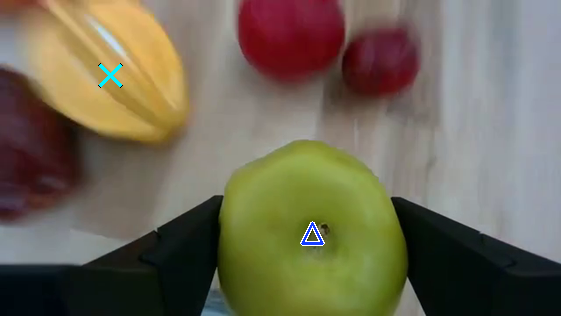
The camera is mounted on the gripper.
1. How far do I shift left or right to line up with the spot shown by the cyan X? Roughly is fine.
Left by 0.10 m
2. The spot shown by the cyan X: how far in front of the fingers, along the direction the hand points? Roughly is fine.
Roughly 0.06 m
